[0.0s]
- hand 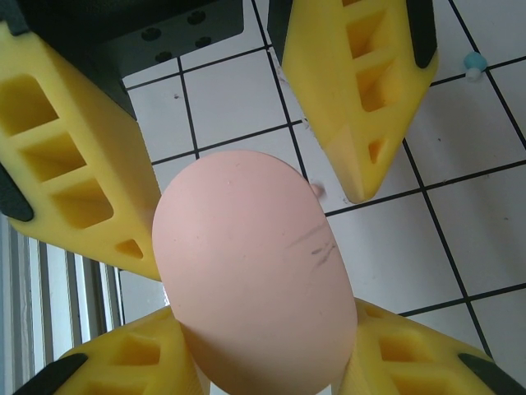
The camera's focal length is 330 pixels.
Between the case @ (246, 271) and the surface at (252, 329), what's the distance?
1.3 cm
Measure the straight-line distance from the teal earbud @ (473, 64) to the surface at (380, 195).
15.7 cm
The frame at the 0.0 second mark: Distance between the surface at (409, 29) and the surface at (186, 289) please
7.8 cm
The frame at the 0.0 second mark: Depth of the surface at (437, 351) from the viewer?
6.3 cm
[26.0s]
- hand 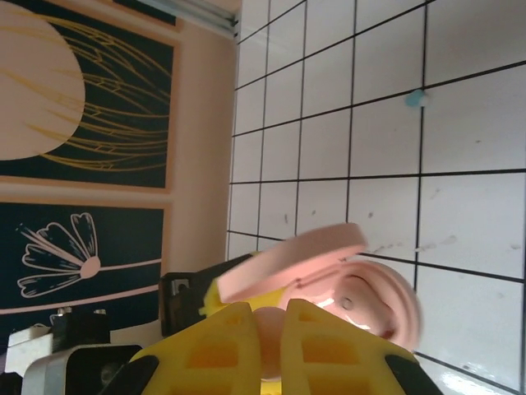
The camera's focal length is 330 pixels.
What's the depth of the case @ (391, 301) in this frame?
10.7 cm
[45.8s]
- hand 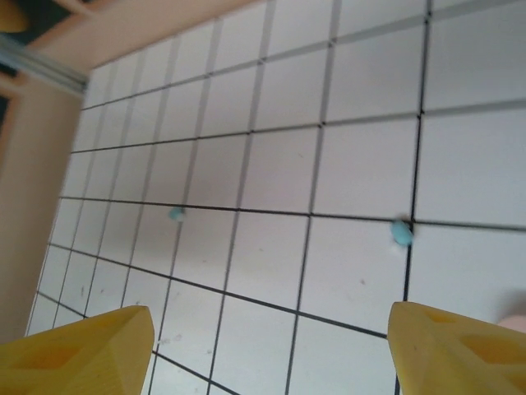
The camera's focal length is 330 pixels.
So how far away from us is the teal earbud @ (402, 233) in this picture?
27.3 cm
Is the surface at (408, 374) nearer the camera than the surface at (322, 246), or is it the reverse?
The surface at (408, 374)
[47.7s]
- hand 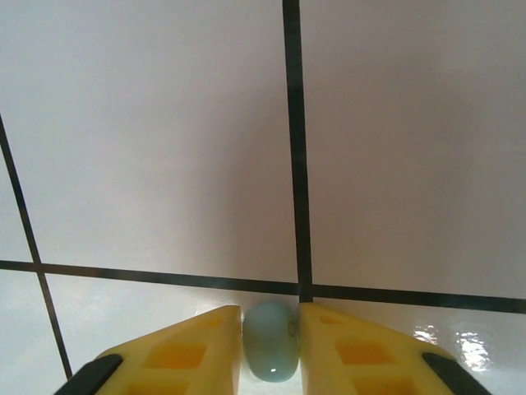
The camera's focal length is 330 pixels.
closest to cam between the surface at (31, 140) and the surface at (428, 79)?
The surface at (428, 79)
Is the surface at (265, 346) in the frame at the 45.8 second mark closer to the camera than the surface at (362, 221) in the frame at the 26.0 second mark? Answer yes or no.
Yes
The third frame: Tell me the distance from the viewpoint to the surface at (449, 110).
28.3 cm
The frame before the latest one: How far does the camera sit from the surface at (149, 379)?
42.5 cm
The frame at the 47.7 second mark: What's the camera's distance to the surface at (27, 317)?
13.0 cm
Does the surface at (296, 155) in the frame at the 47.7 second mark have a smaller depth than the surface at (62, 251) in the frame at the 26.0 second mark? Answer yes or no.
Yes
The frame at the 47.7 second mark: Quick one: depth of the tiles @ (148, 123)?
9.1 cm
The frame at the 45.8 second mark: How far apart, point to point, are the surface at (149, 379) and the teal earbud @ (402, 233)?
37.1 cm
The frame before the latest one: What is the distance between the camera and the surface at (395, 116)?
31.0 cm
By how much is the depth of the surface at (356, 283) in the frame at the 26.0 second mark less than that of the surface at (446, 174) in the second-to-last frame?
16.1 cm
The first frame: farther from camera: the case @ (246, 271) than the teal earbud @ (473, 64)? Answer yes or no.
No
